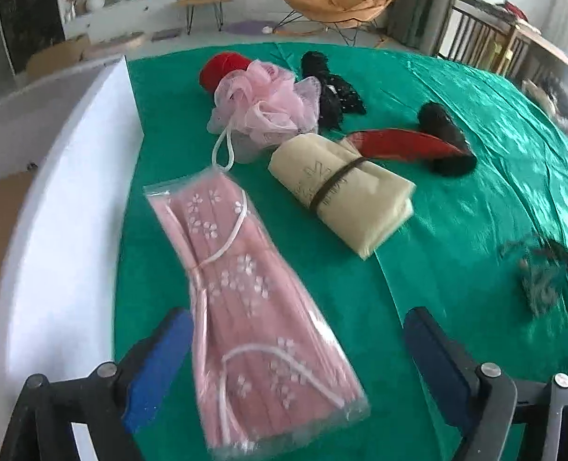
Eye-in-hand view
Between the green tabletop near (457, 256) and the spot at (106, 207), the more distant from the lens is the green tabletop near (457, 256).
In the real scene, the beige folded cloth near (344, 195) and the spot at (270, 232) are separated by 6.1 cm, point to point.
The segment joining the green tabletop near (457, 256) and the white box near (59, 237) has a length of 27.7 cm.
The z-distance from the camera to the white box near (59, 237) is 11.5 cm.
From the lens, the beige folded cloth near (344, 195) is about 19.9 cm away.
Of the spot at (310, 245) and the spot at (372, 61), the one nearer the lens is the spot at (310, 245).
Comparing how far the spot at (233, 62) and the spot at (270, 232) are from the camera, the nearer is the spot at (270, 232).
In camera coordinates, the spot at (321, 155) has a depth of 21.6 cm.
